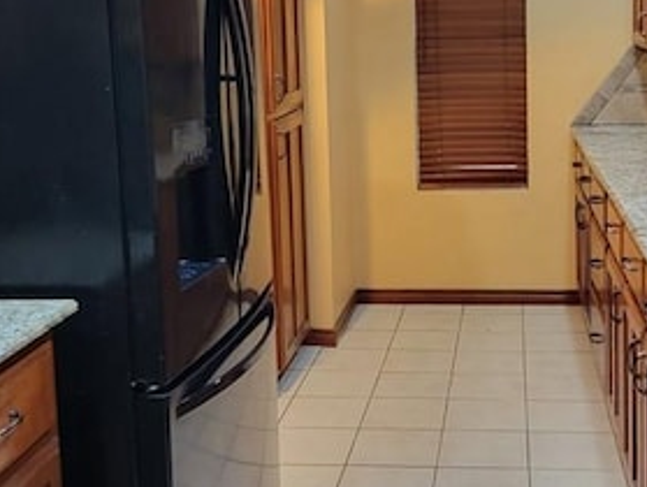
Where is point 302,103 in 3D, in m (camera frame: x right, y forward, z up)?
(-0.09, 4.10, 0.64)

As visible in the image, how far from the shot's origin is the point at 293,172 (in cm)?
404

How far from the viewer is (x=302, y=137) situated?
4.15m

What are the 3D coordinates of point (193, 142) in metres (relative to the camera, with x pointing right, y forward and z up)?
(-0.30, 2.12, 0.24)

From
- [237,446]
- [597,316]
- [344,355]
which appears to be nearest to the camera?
[237,446]

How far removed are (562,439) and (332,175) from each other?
1662 millimetres

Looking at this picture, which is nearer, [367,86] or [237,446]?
[237,446]

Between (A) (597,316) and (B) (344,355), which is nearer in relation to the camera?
(A) (597,316)

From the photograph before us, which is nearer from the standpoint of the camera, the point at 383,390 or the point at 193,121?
the point at 193,121

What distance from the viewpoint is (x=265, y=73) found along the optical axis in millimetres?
3547

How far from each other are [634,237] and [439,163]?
2.56m

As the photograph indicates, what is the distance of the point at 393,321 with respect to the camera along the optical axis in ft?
15.5

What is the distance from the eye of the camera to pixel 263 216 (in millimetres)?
2573

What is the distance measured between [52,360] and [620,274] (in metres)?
1.70

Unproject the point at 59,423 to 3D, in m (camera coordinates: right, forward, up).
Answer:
(-0.56, 2.07, -0.37)

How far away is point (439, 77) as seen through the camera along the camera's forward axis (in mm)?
4703

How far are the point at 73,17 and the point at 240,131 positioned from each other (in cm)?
58

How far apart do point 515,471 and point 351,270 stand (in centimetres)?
189

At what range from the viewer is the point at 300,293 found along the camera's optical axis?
4.25 metres

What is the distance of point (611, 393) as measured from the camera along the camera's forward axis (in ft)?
10.7

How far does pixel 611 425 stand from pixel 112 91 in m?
2.25

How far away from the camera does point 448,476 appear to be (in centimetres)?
308

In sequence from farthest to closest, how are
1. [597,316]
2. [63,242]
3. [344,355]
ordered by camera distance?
[344,355] > [597,316] > [63,242]
